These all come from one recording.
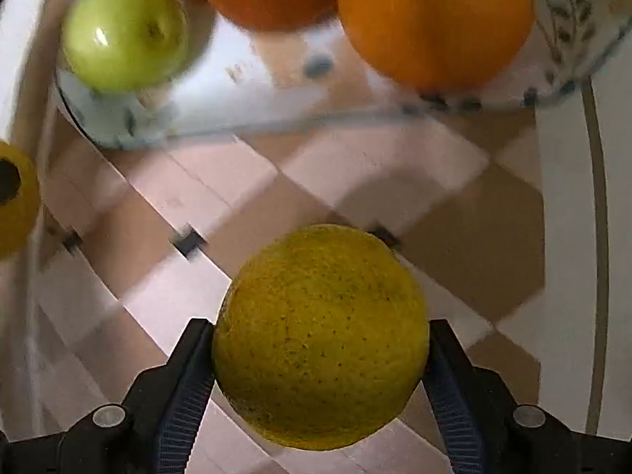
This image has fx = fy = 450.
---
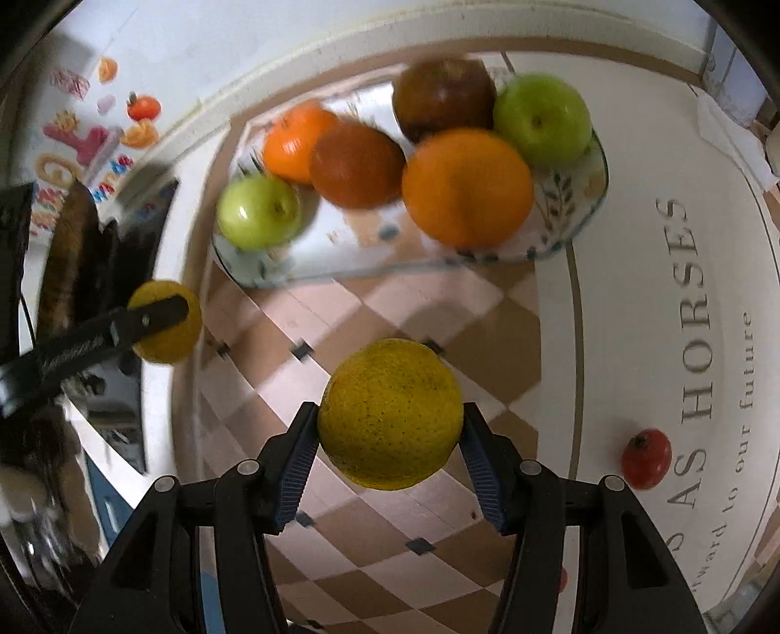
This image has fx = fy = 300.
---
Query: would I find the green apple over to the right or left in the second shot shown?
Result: Left.
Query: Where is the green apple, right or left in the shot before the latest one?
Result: Left.
